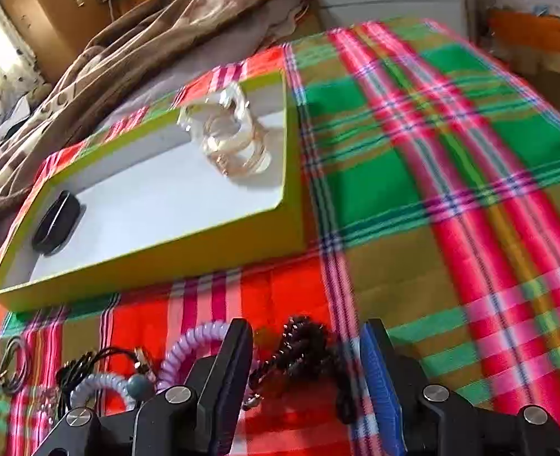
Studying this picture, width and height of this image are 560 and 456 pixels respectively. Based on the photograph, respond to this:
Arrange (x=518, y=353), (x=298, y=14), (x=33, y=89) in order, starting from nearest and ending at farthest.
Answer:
(x=518, y=353), (x=298, y=14), (x=33, y=89)

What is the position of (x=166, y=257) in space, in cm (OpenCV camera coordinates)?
(-5.6, 1.4, 16.2)

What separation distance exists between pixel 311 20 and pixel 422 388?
940mm

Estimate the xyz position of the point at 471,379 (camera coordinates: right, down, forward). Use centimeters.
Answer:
(6.8, 5.4, 10.0)

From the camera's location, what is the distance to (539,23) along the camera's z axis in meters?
0.617

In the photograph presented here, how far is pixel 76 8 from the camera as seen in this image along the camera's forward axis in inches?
55.48

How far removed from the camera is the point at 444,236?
139 millimetres

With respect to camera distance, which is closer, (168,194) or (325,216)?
(325,216)

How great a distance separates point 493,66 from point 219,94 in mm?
213

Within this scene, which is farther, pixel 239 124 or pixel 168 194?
pixel 168 194

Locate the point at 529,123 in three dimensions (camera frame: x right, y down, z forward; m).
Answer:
(0.150, -0.067, 0.160)

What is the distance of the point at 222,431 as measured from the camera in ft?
0.231

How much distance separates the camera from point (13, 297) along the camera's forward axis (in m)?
0.203

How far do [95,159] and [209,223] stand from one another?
178 mm

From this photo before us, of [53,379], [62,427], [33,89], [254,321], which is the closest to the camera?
[62,427]

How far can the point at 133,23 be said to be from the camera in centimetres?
114.5

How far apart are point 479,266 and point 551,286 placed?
0.111ft

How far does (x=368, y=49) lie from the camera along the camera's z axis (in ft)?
0.924

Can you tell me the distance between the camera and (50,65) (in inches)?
68.56

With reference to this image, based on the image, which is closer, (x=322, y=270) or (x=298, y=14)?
(x=322, y=270)

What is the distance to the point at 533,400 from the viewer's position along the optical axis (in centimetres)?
8.4

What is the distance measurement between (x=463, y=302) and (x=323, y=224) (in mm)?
78

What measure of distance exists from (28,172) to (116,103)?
0.208m
